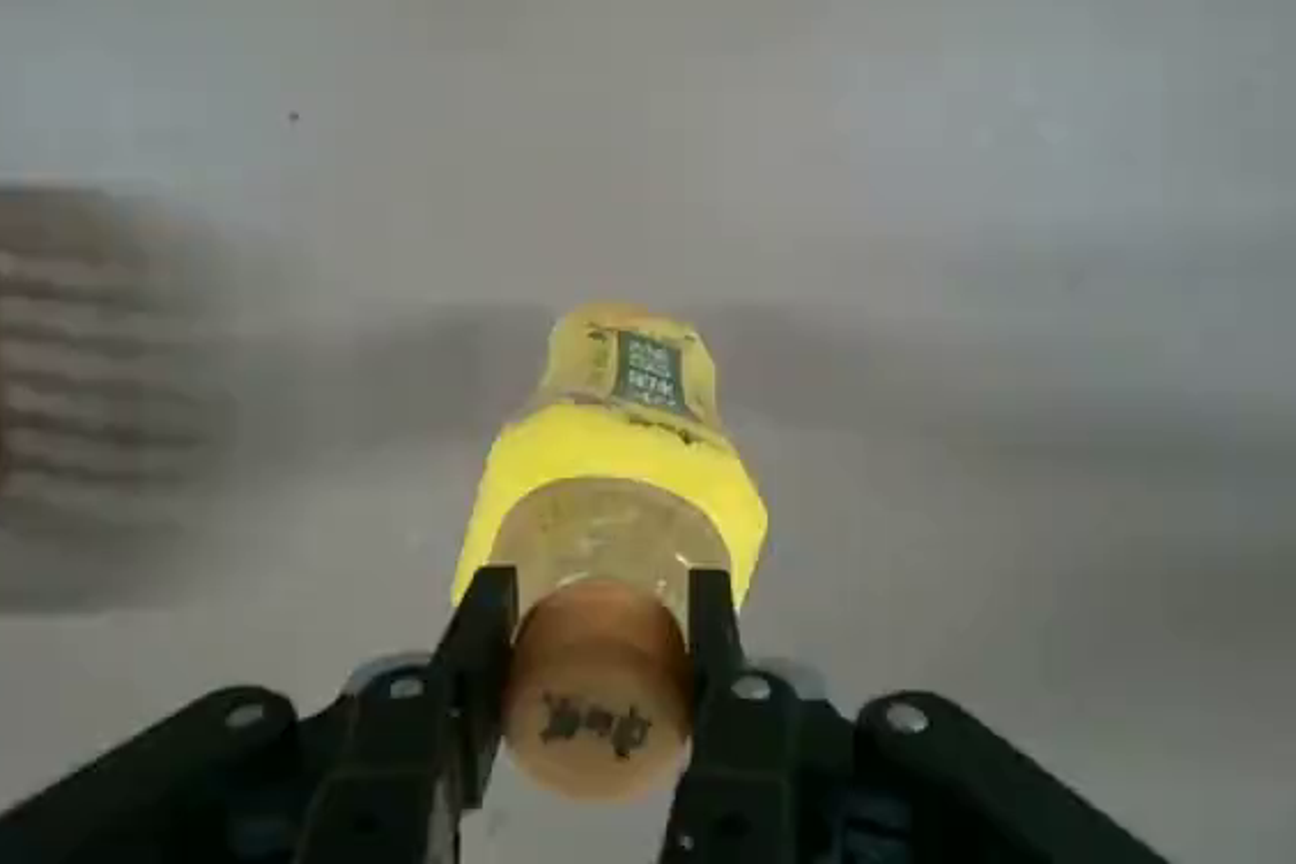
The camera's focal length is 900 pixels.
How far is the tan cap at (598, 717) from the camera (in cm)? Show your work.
Physical size ≈ 3.2 cm
Edge pixels: (598, 580), (598, 798)
Size in pixels = 798 − 580 = 218 px
Distance from the camera = focal length × physical size ÷ size in pixels = 900 × 3.2 ÷ 218 = 13.2 cm
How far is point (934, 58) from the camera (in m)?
0.459
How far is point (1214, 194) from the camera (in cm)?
48.2
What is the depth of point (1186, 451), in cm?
50.1
